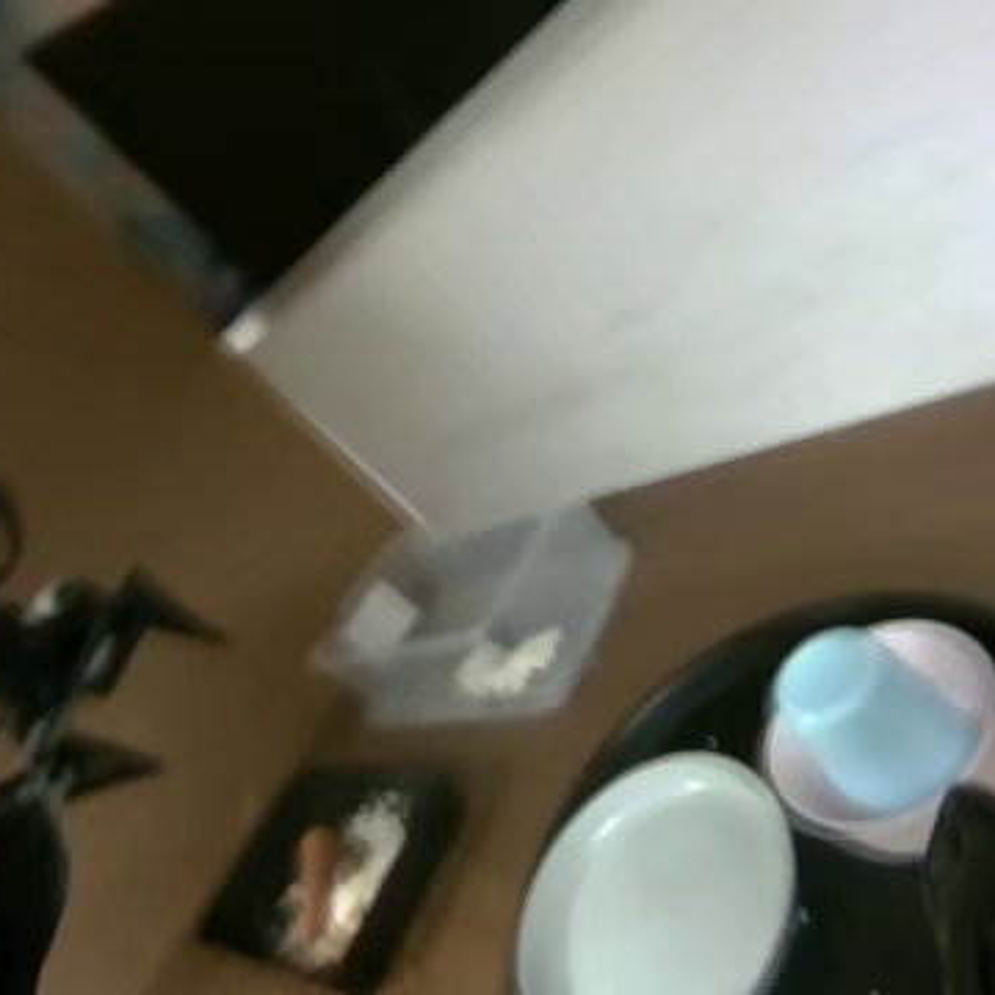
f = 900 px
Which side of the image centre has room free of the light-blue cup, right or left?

left

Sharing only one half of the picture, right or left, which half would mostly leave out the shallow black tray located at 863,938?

left

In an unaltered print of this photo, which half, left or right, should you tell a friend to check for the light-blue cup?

right

